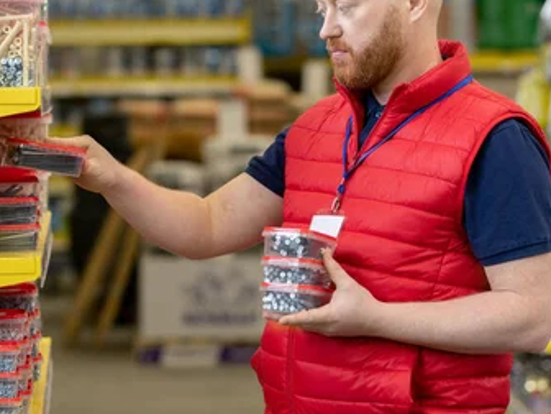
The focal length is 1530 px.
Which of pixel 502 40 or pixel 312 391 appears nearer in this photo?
pixel 312 391

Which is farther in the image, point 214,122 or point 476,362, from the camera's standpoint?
point 214,122

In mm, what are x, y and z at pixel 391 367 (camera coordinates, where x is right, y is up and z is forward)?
(182, -252, 2429)

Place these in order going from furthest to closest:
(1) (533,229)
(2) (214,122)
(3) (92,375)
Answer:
(2) (214,122)
(3) (92,375)
(1) (533,229)

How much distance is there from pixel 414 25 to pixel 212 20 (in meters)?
8.46

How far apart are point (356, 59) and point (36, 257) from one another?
0.62 m

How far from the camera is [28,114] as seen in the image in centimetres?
265

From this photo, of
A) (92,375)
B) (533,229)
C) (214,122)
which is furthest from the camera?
(214,122)

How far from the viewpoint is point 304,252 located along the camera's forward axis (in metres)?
2.37

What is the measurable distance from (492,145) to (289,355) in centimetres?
48

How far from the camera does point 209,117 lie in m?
10.0

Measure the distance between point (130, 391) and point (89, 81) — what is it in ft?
13.1

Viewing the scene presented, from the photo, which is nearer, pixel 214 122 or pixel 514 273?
pixel 514 273

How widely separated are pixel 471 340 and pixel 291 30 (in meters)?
8.40

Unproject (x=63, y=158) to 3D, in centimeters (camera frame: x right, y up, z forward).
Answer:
(-36, 8, 256)

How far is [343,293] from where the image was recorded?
2.36 meters

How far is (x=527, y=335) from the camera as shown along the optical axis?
7.83 ft

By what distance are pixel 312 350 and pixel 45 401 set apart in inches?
26.2

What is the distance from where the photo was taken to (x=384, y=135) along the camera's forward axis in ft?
8.15

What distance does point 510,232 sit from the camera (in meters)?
2.36

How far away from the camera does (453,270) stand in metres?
2.43

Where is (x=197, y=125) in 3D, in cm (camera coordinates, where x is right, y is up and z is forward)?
(-51, 53, 994)

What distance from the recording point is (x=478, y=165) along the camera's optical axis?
241 centimetres
